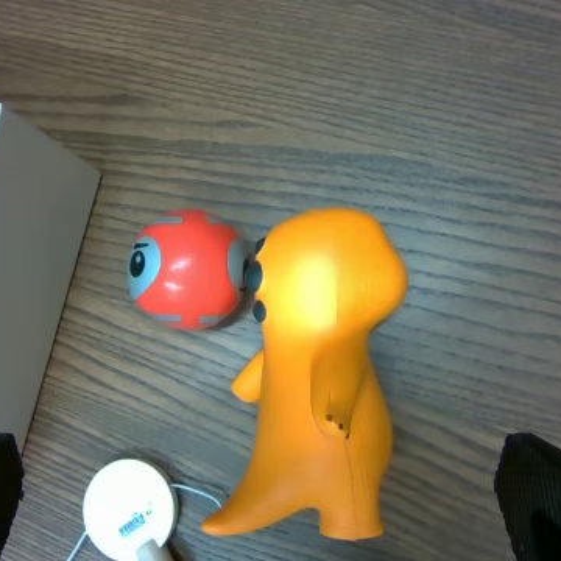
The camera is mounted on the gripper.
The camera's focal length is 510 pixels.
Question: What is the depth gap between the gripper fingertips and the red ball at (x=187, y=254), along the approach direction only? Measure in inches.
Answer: 5.4 inches forward.

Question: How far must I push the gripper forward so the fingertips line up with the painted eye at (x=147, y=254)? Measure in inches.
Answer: I'd say 5.5 inches.

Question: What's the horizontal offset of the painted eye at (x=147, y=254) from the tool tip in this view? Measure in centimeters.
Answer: 4.8 centimeters left, more or less.

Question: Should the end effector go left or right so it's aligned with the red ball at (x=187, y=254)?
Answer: Left, judging by the image.

